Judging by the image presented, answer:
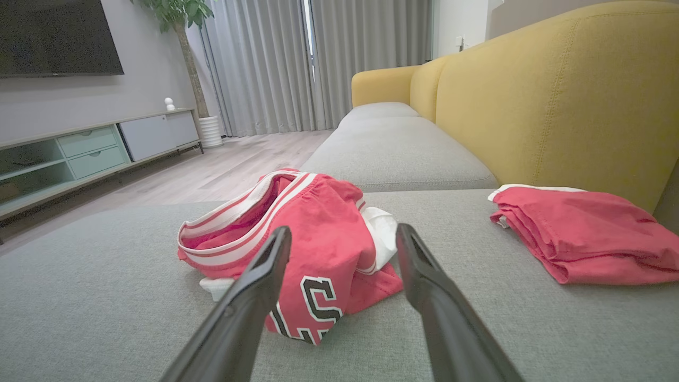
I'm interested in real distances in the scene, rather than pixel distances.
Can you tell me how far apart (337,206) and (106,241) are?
396 mm

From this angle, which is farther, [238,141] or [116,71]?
[238,141]

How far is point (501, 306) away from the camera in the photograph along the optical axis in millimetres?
225

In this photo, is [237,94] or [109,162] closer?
[109,162]

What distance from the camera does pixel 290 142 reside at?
306.7 cm

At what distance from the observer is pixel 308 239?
0.707ft

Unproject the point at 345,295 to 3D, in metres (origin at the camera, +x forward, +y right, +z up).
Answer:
(0.196, 0.004, -0.063)

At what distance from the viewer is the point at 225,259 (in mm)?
251

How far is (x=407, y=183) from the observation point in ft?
2.104

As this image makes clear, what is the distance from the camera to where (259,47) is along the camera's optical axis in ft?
11.225

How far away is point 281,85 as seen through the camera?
3.589 metres

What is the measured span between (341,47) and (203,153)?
2.157m

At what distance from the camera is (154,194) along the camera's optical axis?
182.6cm

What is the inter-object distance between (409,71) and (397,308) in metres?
2.809

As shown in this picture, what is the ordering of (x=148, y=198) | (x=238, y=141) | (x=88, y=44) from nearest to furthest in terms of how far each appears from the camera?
(x=148, y=198)
(x=88, y=44)
(x=238, y=141)

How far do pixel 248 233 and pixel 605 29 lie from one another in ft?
2.268

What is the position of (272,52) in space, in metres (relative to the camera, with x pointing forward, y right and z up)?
(3.432, -0.895, 2.115)

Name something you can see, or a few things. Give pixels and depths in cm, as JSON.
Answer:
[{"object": "crumpled red jersey", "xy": [318, 234], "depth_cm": 22.6}, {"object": "yellow sofa backrest", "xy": [557, 95], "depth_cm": 49.6}]
